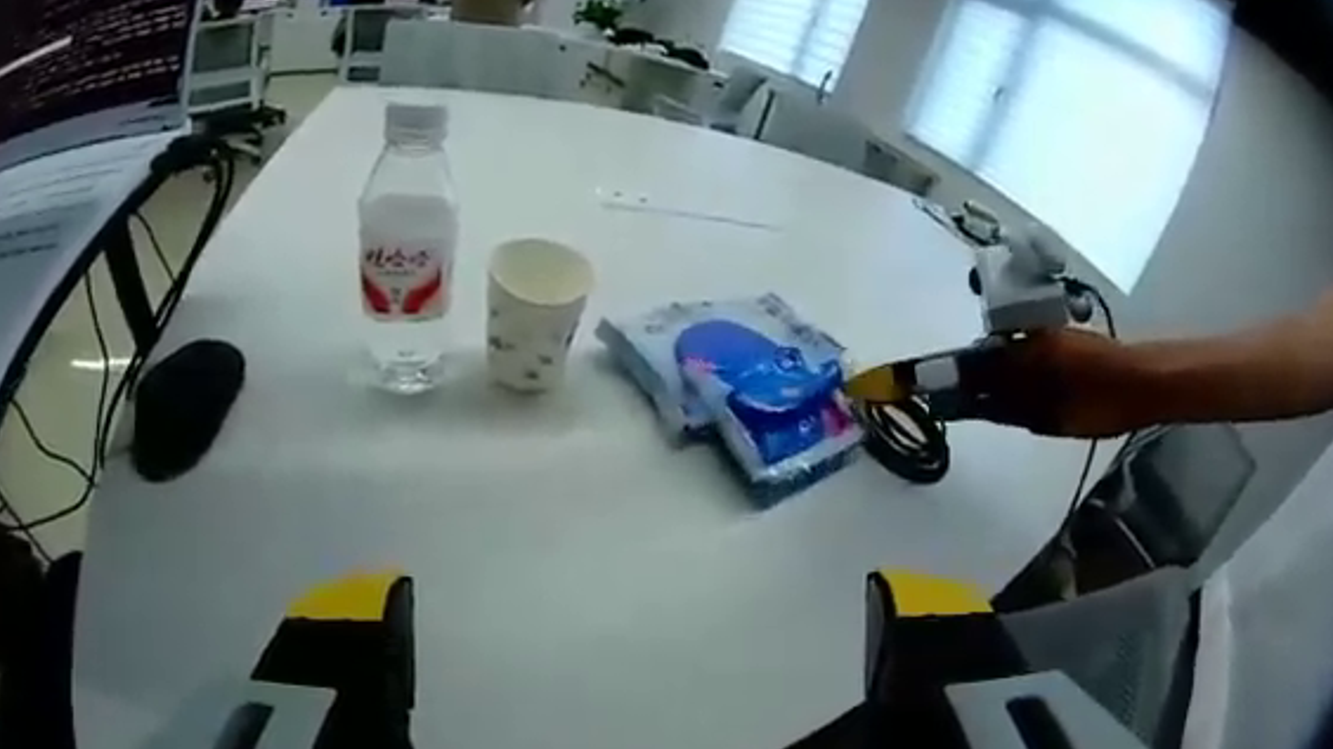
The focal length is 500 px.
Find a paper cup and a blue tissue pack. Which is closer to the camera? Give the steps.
Paper cup: pixel (540, 277), depth ≈ 29.2 cm
Blue tissue pack: pixel (738, 372), depth ≈ 36.2 cm
Compare the depths: 29.2 < 36.2
Answer: paper cup
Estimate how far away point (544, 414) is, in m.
0.307
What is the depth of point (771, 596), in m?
0.249
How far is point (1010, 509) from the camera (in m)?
0.363
